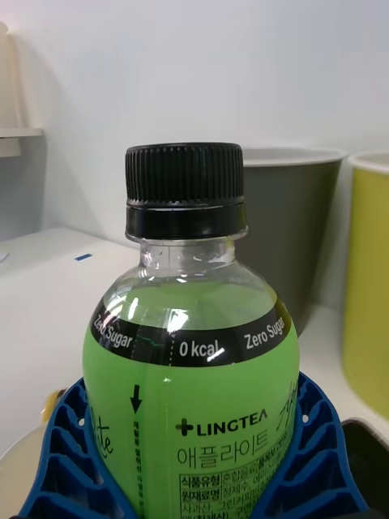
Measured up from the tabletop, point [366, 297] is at 12.8 cm.
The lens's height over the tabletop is 27.3 cm.
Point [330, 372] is 0.0 cm above the tabletop.
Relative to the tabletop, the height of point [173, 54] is 37.5 cm.
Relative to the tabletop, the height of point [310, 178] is 22.1 cm.
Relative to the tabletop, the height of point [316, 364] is 0.0 cm.
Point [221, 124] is 27.1 cm above the tabletop.
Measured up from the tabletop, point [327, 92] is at 30.3 cm.
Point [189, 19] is 41.4 cm above the tabletop.
